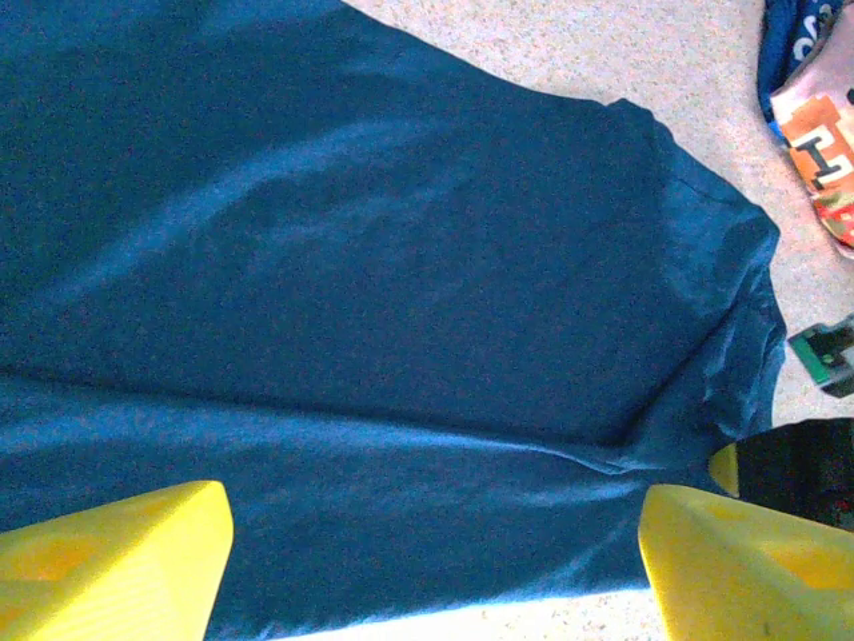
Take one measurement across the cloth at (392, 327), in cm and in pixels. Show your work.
Real span: about 31.7 cm
Edge pixels: (392, 31), (392, 616)
Apparent span = 616 - 31 = 585 px
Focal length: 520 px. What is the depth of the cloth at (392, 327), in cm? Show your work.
Distance from the camera = focal length * real span / apparent span = 520 * 31.7 / 585 = 28.2 cm
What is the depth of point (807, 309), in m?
0.501
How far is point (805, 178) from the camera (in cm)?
50.7
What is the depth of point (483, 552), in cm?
29.0
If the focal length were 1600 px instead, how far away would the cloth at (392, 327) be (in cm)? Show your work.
Distance from the camera = focal length * real span / apparent span = 1600 * 31.7 / 585 = 86.7 cm
